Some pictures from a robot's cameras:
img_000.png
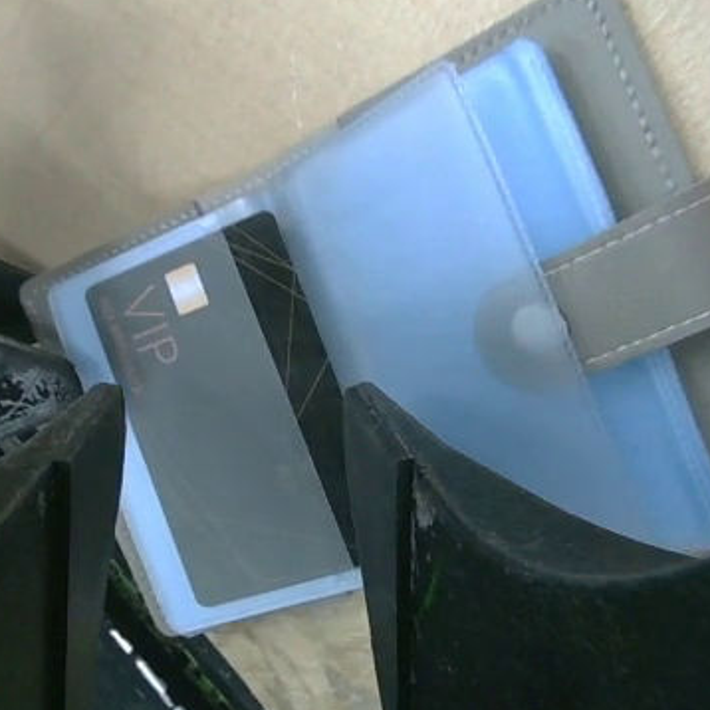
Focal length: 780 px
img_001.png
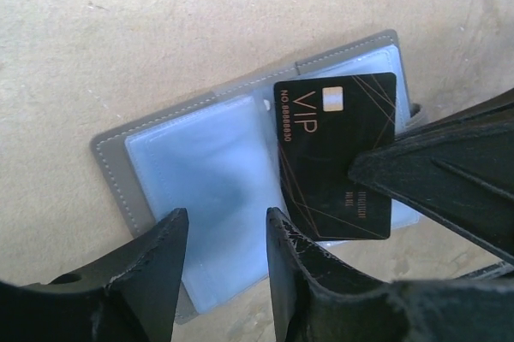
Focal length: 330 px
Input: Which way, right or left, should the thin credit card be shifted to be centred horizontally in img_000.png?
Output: right
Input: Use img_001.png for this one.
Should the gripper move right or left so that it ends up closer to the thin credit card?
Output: right
